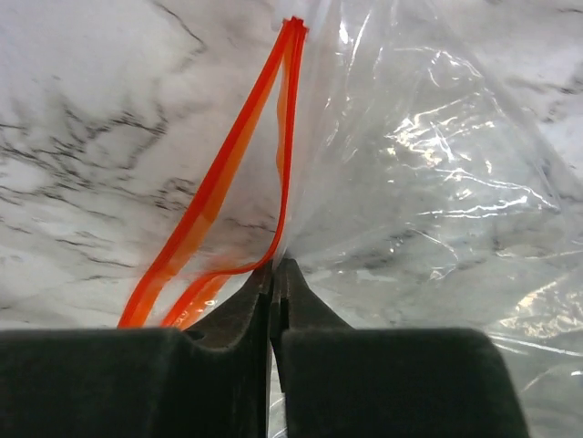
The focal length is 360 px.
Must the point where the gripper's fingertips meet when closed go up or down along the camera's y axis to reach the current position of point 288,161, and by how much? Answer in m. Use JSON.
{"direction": "up", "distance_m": 0.038}

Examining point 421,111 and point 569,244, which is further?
point 569,244

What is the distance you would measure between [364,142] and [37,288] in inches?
6.02

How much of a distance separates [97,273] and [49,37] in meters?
0.09

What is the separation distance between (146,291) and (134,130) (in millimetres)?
76

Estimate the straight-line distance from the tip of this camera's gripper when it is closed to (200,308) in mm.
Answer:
43

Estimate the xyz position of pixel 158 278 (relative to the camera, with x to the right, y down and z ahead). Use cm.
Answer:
(-5.8, 2.5, 15.3)

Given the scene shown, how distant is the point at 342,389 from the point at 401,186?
0.11 m

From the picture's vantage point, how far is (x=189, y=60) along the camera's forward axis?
0.328ft

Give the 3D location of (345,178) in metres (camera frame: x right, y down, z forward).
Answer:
(0.018, -0.015, 0.125)

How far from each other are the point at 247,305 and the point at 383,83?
0.07m

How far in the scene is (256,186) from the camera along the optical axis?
126mm

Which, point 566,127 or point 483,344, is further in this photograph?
point 566,127

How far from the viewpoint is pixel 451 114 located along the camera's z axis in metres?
0.11

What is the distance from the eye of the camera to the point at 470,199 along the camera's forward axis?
132mm

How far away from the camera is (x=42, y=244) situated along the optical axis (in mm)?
141

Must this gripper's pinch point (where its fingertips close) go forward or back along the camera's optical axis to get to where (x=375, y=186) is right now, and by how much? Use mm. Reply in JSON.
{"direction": "back", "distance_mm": 22}

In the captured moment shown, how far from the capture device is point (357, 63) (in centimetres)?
10.1

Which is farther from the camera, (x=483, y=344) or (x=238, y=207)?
(x=238, y=207)

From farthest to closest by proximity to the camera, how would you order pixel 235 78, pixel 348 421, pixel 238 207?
pixel 238 207, pixel 235 78, pixel 348 421

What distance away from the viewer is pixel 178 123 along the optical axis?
11.1cm

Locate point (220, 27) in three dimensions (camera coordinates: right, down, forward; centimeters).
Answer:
(-1.9, -5.1, 9.5)

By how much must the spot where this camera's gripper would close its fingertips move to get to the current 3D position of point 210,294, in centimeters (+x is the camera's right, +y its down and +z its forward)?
(-2.9, 1.4, 0.9)

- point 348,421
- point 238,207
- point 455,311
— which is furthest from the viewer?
point 455,311

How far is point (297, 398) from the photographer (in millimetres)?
31

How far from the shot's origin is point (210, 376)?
43mm

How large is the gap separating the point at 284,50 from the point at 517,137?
0.266ft
